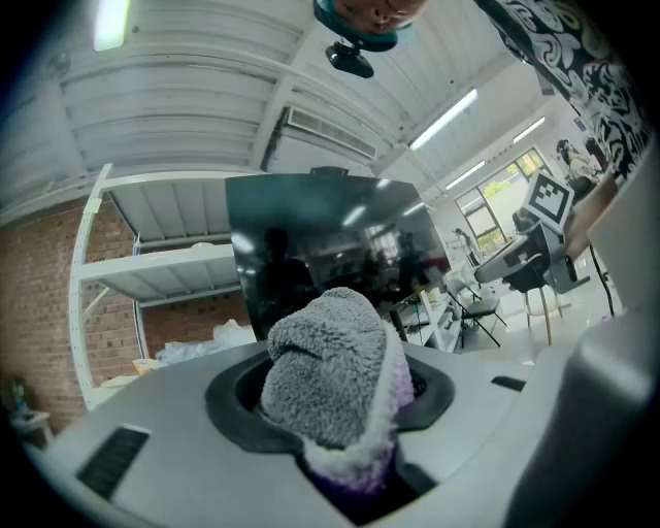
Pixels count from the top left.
Pixel (418, 349) appears at a camera distance of 7.4cm.
Pixel (356, 367) lies at roughly 5.5cm from the camera.
Taking depth into account, pixel (418, 349) and pixel (356, 367) are 4.4cm apart.
